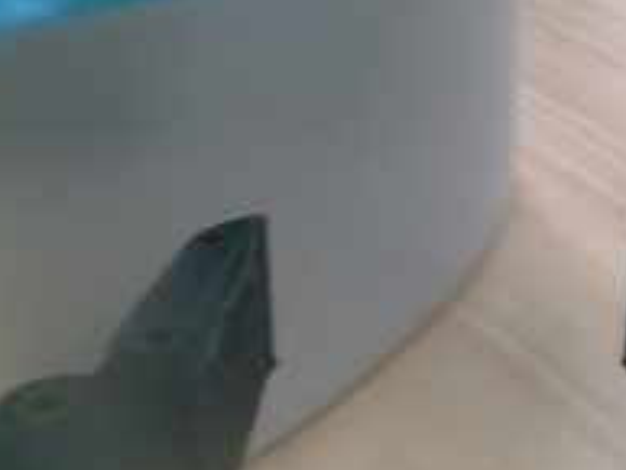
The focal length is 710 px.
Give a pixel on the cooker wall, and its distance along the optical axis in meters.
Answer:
[189, 128], 0.137 meters

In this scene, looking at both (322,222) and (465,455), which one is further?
(465,455)

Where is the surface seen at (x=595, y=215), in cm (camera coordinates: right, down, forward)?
(9.4, -0.6, 22.5)

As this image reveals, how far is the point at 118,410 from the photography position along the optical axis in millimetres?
69

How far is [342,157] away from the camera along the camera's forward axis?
0.161 m

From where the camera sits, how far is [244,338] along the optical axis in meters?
0.088

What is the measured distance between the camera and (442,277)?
210mm

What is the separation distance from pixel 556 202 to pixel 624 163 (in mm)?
29

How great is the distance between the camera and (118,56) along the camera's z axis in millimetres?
122

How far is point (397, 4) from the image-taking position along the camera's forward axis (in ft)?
0.486

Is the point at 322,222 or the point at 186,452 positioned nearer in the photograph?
the point at 186,452

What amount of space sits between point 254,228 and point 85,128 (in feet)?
0.152

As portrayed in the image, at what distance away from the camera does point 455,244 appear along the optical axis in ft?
0.683

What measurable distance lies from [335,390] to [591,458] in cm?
7.3

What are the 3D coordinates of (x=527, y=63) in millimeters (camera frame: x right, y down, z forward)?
(88, -70, 279)

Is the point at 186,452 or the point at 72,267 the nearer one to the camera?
the point at 186,452

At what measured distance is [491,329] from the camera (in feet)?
0.689
